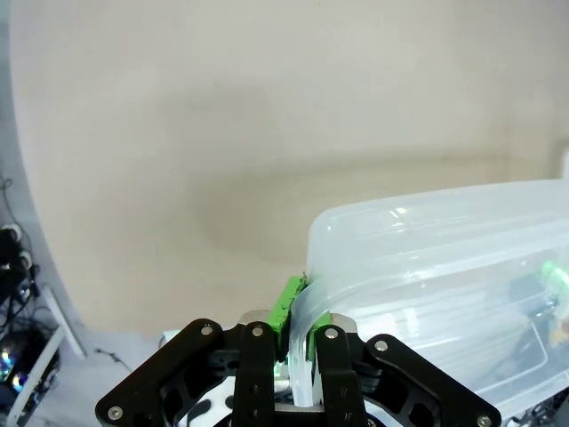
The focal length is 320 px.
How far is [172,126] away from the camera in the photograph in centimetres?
28.1

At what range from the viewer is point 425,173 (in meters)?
0.319

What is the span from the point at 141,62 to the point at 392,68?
237 mm

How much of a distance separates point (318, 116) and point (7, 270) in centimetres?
153.6

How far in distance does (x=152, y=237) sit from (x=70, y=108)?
16.3cm

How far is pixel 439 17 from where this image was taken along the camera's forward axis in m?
0.257

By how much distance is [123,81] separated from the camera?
26.0 centimetres

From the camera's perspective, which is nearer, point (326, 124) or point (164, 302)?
point (326, 124)

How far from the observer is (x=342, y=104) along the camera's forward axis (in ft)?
0.940

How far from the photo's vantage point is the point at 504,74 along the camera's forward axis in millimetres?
281

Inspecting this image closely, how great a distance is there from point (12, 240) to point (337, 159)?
1577 millimetres

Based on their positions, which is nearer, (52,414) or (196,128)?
(196,128)

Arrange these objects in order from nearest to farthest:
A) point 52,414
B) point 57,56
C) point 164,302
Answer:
point 57,56, point 164,302, point 52,414

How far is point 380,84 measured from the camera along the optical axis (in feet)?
0.923

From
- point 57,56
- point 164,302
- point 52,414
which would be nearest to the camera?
point 57,56

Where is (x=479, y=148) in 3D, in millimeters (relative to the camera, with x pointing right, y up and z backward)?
(220, 79, -312)

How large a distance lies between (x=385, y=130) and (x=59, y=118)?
33.3 centimetres

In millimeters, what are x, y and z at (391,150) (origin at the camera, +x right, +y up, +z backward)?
(108, 68, -307)

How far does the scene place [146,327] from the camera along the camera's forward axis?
1.193 ft

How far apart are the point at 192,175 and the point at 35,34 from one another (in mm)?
245

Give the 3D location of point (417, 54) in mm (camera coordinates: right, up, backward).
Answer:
(131, 161, -272)

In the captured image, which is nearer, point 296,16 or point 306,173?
point 296,16

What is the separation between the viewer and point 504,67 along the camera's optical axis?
27.8 centimetres
